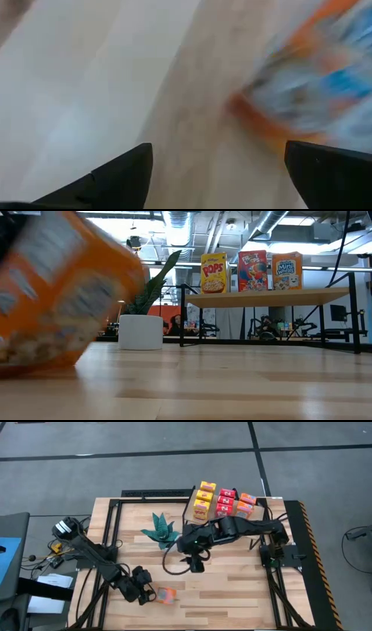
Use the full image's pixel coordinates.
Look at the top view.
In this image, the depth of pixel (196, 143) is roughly 0.148 metres.
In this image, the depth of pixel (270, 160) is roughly 0.158 metres.
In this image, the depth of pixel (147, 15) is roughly 0.164 metres.
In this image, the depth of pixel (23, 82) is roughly 0.135 metres.
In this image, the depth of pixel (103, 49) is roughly 0.151 metres.
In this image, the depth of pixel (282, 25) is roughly 0.192 metres.
